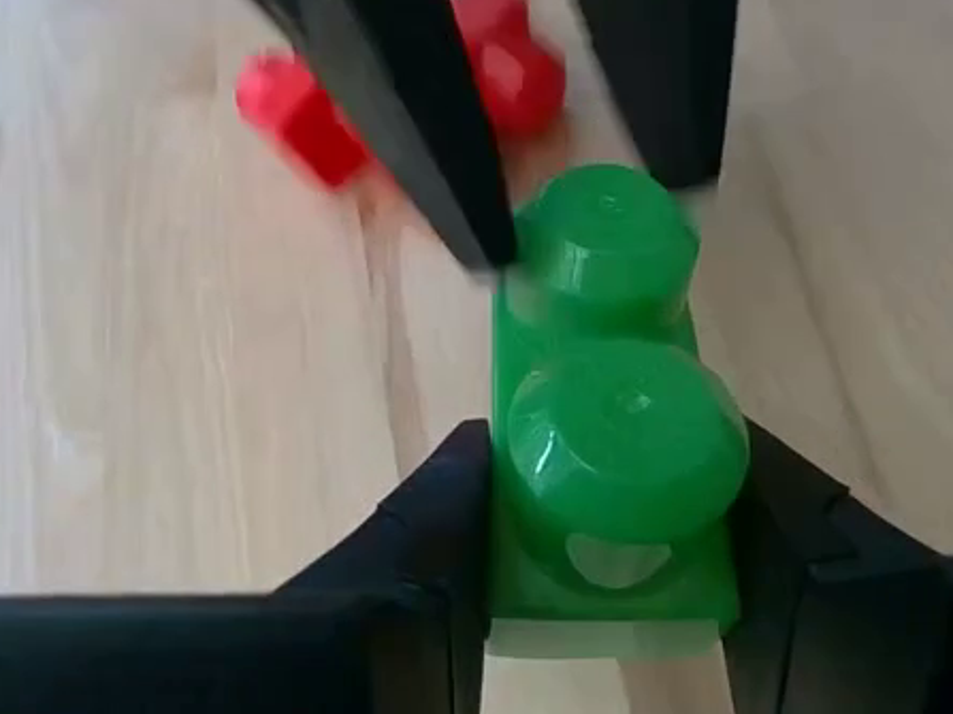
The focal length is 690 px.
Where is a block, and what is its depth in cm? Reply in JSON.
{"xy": [617, 420], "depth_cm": 7.2}
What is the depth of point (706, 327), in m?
0.19
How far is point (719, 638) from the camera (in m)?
0.09
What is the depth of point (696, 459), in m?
0.07
